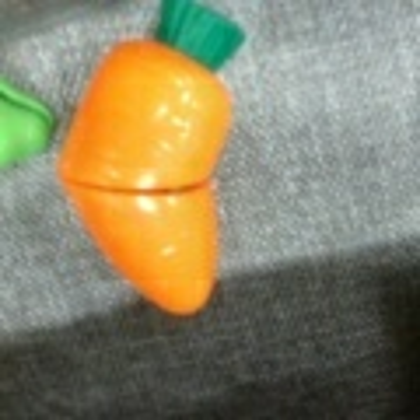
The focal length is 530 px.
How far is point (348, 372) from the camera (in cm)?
17.0
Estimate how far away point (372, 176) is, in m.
0.151
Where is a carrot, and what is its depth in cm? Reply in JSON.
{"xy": [152, 124], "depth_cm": 11.6}
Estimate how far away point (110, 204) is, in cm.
11.9
